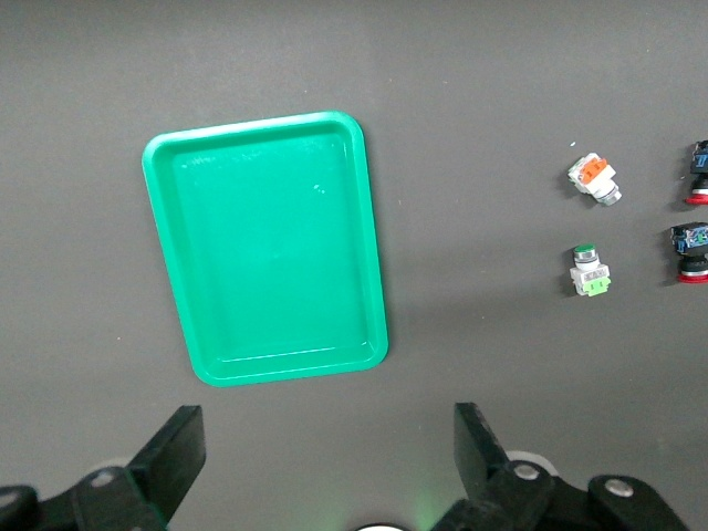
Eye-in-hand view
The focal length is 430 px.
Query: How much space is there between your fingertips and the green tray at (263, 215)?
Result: 0.419 m away.
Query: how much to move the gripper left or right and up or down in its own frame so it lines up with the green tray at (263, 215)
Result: Move 0.110 m to the left and 0.098 m up.
